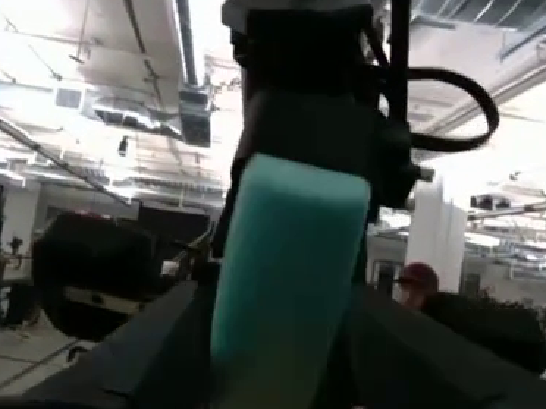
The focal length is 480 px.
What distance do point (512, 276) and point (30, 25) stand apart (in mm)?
5365

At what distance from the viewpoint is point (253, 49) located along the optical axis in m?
0.209

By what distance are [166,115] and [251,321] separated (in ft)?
17.929

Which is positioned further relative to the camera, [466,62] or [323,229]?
[466,62]

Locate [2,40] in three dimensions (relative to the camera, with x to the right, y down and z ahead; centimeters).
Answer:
(-254.2, -154.4, 431.3)

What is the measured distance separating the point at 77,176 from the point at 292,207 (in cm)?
614.8

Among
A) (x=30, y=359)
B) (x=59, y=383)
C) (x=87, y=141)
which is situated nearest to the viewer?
(x=59, y=383)

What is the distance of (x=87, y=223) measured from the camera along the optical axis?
0.184 m

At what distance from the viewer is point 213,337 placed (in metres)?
0.086

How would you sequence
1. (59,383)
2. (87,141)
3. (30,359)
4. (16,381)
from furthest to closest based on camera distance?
1. (87,141)
2. (30,359)
3. (16,381)
4. (59,383)

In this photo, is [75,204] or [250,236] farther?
[75,204]

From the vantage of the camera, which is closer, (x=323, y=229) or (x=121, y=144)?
(x=323, y=229)

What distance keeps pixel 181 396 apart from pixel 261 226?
0.037m

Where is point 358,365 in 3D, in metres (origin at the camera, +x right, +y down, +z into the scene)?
(0.018, 0.034, 0.100)

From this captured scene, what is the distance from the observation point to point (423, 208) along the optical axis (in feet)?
15.406

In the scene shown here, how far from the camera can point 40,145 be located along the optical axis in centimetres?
551.6

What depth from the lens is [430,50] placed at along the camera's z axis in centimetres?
341.4

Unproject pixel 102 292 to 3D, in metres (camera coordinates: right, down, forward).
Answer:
(-0.068, 0.035, 0.182)

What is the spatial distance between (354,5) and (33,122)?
5.977 metres

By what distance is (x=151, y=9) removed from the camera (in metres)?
3.794

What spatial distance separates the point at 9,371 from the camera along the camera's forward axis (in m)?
4.251

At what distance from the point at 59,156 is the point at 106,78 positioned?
1402 millimetres

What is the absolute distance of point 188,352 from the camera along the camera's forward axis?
0.294ft
